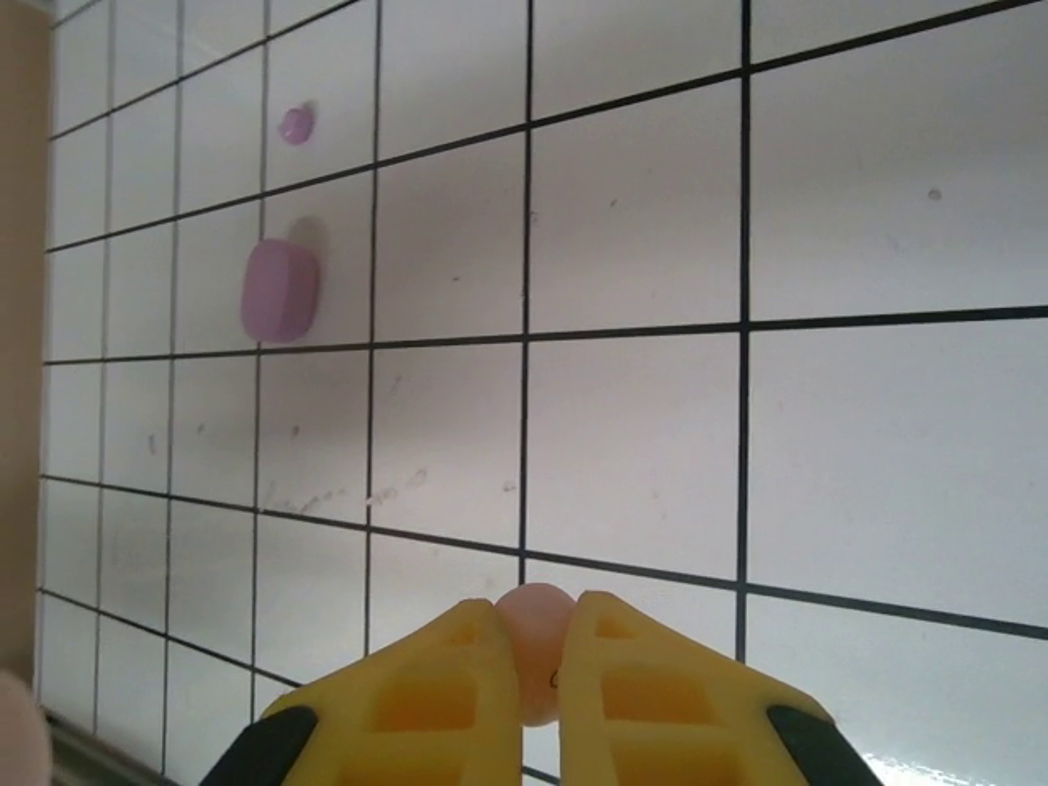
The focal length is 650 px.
In camera coordinates, the lilac case has a depth of 14.3 inches.
To fit around the lilac case, the fingers should spread 1.8 inches.
Going straight from the lilac case near [279, 290] to the lilac earbud near [297, 125] covers 4.0 inches.
